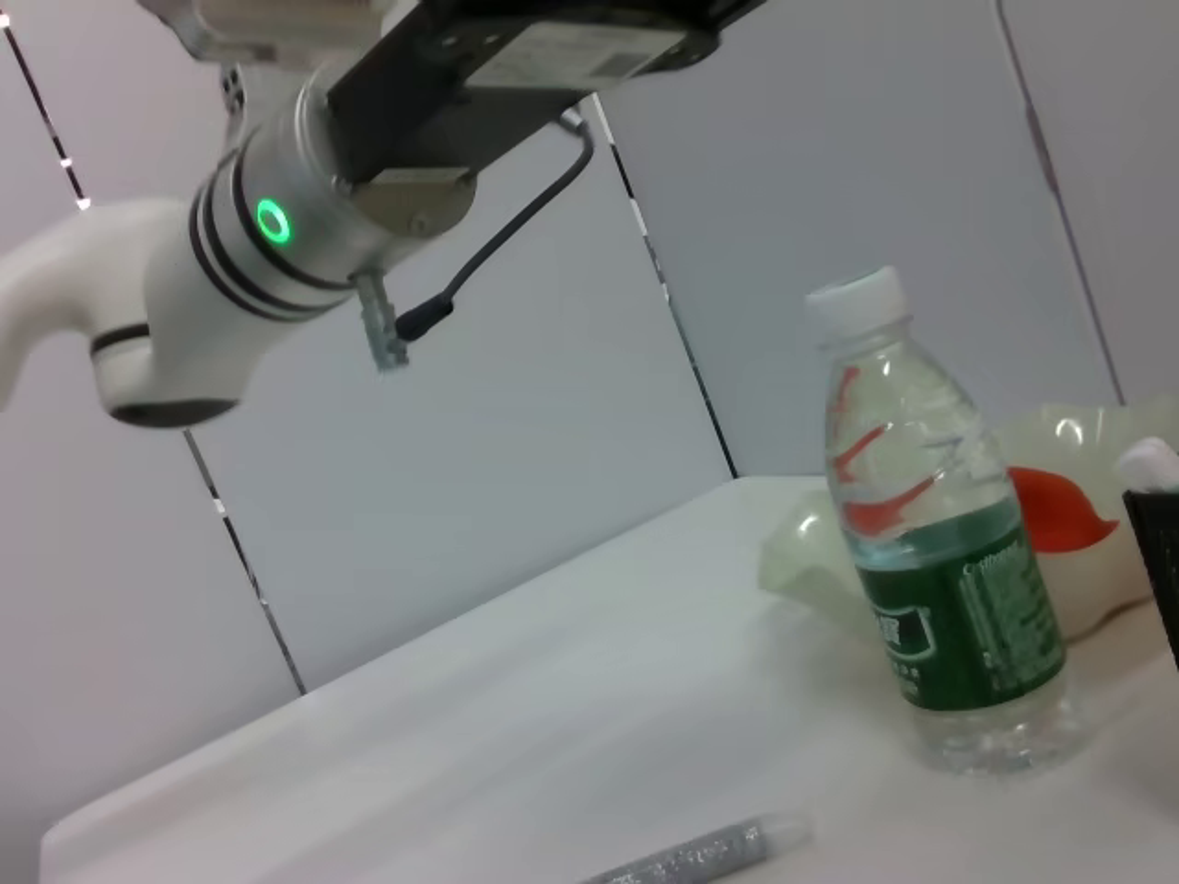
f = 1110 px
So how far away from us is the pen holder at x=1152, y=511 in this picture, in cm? 28.4
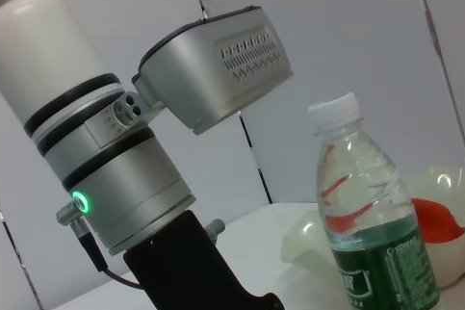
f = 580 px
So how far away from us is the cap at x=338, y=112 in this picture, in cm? 36.7
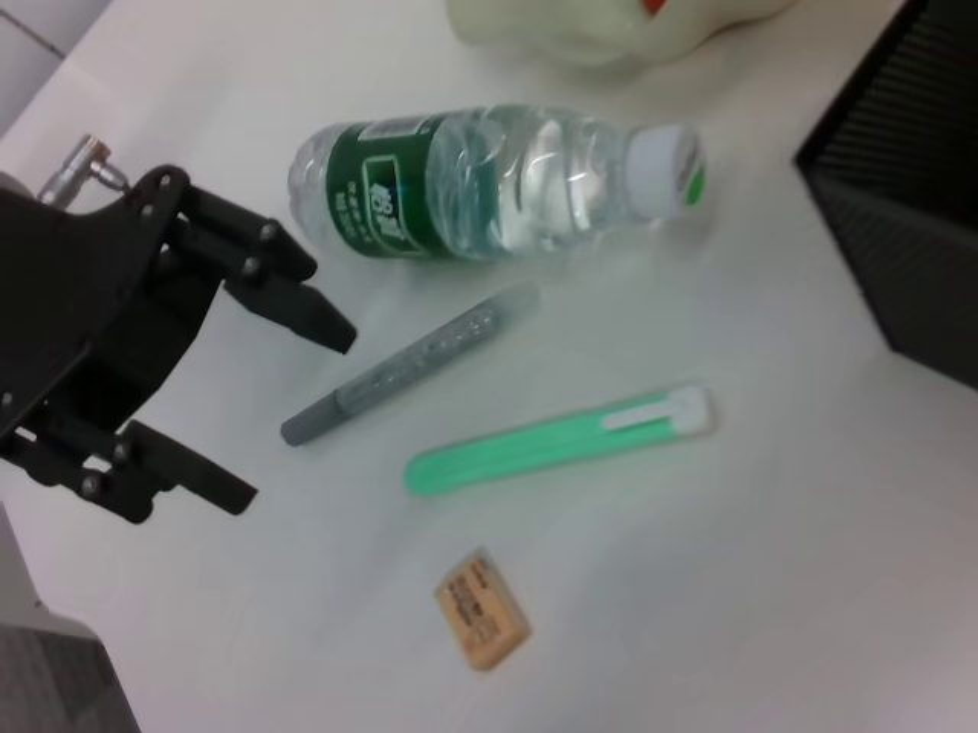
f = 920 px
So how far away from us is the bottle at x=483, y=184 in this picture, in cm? 34.5
